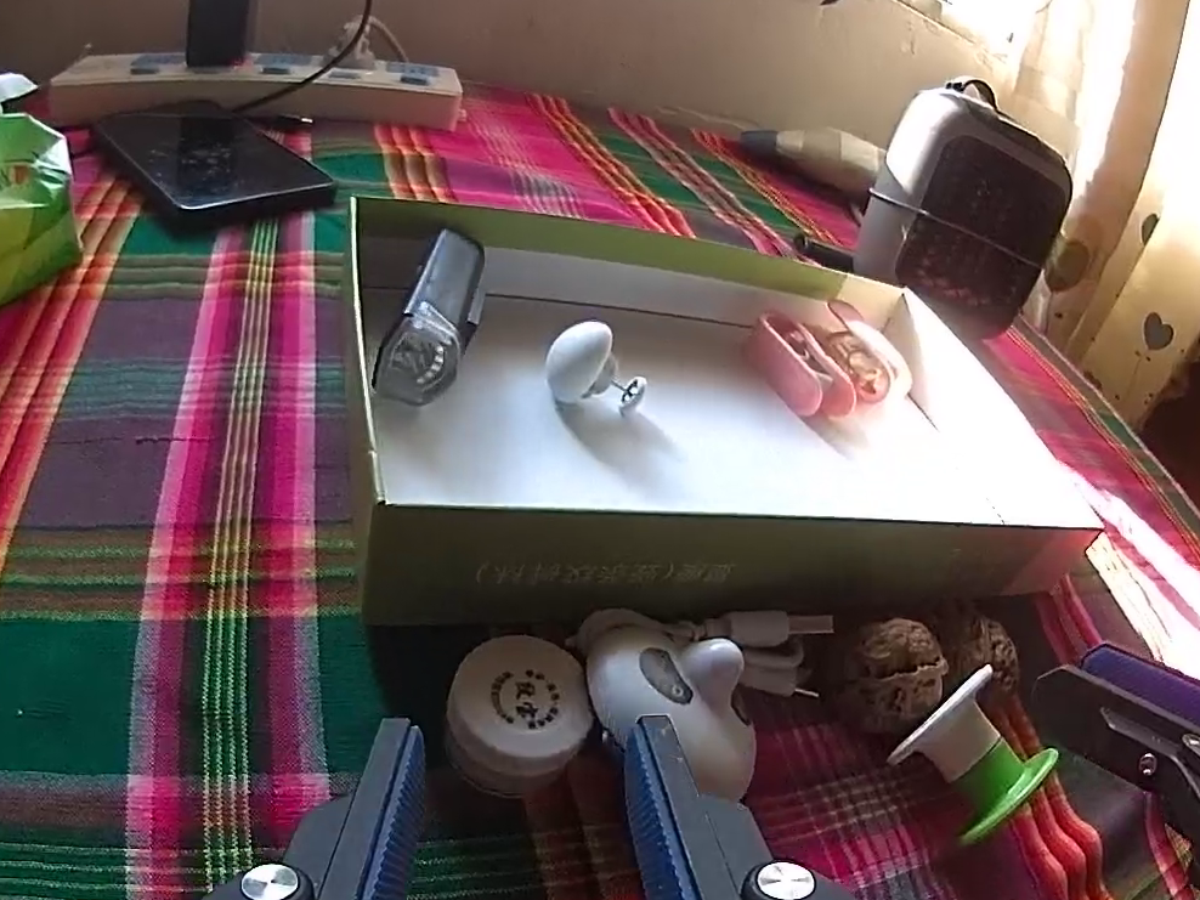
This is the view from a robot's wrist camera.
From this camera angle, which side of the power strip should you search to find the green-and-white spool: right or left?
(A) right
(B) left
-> A
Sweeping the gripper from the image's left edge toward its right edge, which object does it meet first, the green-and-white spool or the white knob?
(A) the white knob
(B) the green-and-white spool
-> A
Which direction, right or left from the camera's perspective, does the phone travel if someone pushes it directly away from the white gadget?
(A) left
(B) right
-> A
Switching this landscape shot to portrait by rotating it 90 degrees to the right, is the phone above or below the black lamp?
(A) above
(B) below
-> A
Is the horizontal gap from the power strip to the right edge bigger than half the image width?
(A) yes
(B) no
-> A
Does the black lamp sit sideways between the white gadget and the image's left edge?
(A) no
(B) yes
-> B
